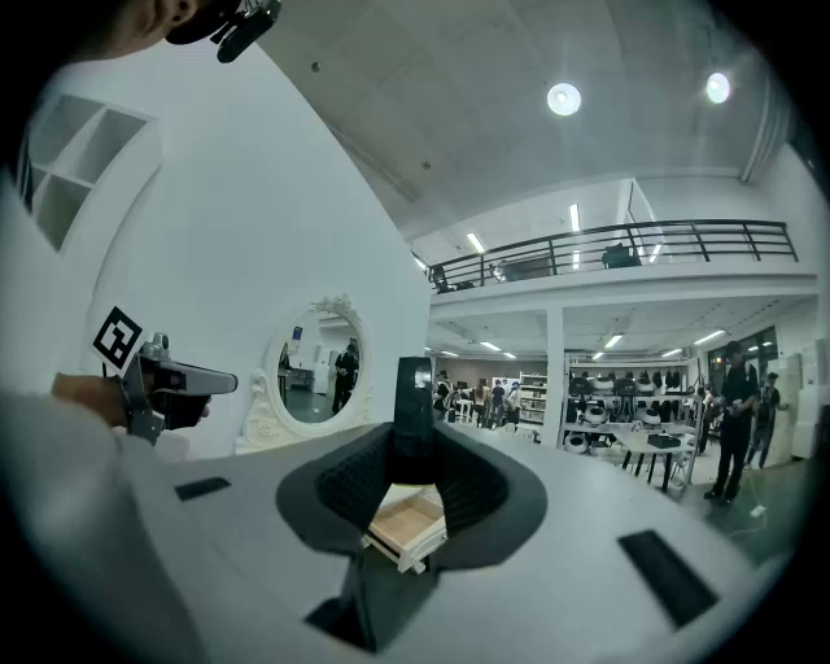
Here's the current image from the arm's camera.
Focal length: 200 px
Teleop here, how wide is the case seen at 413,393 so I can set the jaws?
0.020m
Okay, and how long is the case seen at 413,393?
0.056m
